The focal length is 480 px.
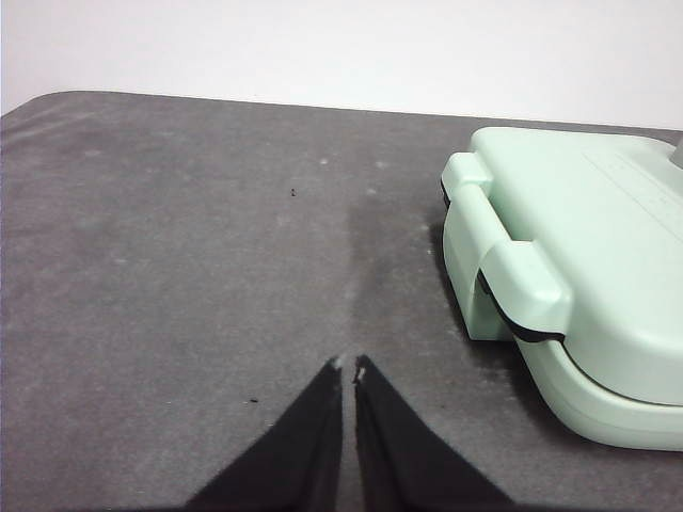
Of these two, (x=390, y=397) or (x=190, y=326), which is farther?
(x=190, y=326)

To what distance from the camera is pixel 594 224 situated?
10.12 inches

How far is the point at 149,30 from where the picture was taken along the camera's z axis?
619 mm

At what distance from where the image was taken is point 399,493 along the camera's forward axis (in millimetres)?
69

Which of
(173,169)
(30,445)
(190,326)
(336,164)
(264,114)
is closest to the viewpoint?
(30,445)

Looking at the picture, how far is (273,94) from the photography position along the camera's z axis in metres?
0.671

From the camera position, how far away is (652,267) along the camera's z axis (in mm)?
226

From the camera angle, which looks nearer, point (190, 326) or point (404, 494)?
point (404, 494)

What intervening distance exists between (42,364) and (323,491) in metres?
0.236

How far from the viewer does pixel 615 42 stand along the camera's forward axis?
66.3 cm

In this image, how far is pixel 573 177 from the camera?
0.309m

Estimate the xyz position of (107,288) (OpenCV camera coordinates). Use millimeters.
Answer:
(-159, 21, 319)

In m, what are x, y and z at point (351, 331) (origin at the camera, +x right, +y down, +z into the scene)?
(0.001, 0.047, 0.303)

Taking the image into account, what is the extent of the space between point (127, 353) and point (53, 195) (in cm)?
21.6

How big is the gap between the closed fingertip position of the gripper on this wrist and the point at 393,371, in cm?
16.2

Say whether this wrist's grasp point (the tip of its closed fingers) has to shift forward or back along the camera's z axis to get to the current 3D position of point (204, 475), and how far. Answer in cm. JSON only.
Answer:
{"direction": "forward", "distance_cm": 9.5}

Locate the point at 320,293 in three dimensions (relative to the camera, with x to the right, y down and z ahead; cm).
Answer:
(-2.0, 2.6, 33.2)

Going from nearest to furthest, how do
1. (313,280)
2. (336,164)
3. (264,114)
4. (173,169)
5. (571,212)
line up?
(571,212) < (313,280) < (173,169) < (336,164) < (264,114)

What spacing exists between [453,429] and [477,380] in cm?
3.9

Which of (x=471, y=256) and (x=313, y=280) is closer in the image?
(x=471, y=256)

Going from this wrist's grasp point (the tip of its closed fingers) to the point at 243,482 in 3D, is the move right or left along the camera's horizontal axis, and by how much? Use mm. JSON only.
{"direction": "left", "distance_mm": 16}

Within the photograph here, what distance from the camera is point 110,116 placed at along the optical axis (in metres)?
0.590

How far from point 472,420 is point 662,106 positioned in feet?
2.241

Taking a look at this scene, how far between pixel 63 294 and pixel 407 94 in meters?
0.522

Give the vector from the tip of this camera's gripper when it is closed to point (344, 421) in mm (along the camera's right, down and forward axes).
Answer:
(-4, 55, 125)

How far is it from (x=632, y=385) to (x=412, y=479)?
6.48 inches

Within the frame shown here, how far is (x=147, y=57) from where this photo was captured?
636 mm
